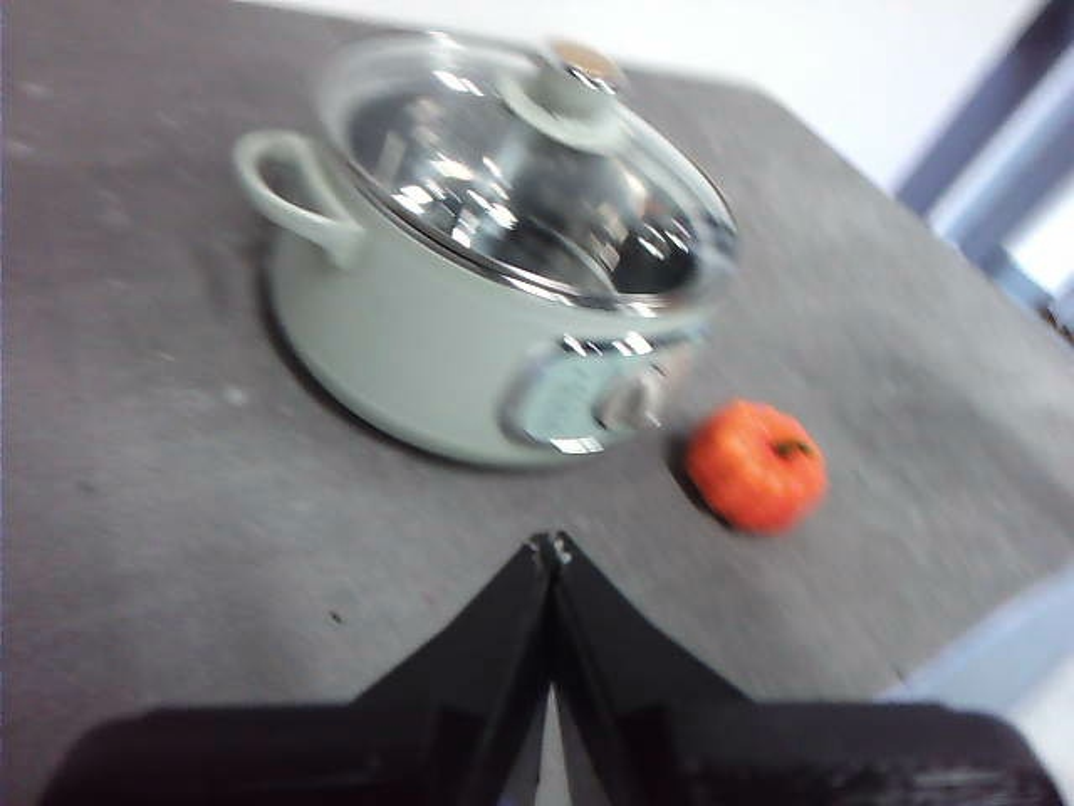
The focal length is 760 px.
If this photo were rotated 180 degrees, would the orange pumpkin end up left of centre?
Yes

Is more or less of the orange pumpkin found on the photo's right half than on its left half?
More

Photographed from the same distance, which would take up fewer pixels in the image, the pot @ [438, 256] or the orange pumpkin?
The orange pumpkin

